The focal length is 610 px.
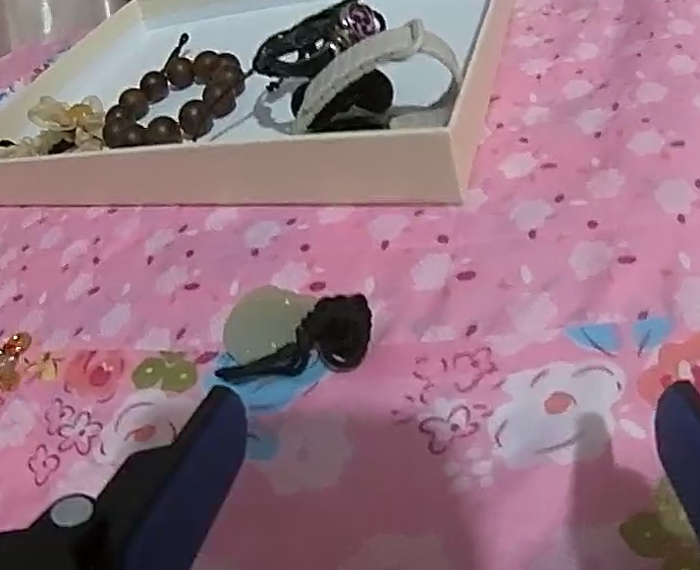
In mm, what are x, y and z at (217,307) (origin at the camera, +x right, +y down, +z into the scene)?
(-47, 8, 212)

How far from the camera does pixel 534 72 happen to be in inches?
10.60

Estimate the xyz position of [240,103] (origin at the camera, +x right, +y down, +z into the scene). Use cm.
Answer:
(-6.3, -9.9, 32.2)

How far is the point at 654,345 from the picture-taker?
0.151 metres

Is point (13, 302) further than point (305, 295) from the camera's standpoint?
Yes

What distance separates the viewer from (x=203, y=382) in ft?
0.619

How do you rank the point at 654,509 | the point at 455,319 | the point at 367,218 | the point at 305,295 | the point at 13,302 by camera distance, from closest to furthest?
1. the point at 654,509
2. the point at 455,319
3. the point at 305,295
4. the point at 367,218
5. the point at 13,302

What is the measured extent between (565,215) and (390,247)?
0.204 ft

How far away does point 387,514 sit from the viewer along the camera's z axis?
0.142 meters

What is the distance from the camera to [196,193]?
10.09 inches

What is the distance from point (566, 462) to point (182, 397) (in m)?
0.117

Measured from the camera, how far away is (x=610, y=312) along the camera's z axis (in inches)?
6.44

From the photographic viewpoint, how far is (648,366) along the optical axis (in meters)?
0.147

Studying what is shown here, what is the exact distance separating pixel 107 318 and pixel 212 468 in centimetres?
14.2

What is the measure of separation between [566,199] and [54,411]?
0.199 meters

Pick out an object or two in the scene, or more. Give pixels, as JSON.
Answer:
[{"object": "black cord", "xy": [342, 330]}]

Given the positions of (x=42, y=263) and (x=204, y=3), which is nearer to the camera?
(x=42, y=263)

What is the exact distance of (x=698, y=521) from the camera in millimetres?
83
